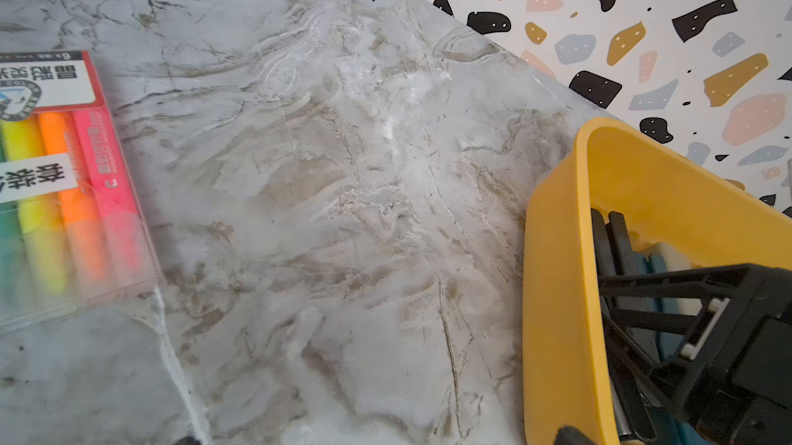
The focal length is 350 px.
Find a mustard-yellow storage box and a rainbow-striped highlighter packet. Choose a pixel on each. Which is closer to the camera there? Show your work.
Mustard-yellow storage box: at (563, 309), depth ≈ 18.5 cm
Rainbow-striped highlighter packet: at (6, 191), depth ≈ 15.2 cm
Comparison: 15.2 < 18.5
Answer: rainbow-striped highlighter packet
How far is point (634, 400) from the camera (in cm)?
21.1
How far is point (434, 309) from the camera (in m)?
0.221
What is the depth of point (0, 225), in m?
0.148
